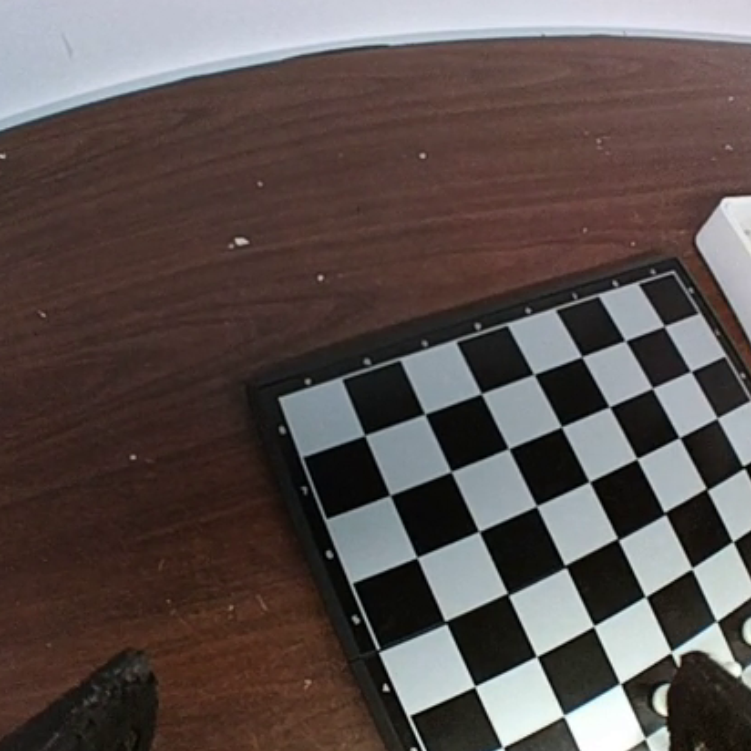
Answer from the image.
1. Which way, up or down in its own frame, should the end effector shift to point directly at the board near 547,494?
down
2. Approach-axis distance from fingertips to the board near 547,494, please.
17.8 centimetres
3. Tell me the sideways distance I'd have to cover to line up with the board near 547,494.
6.5 centimetres right
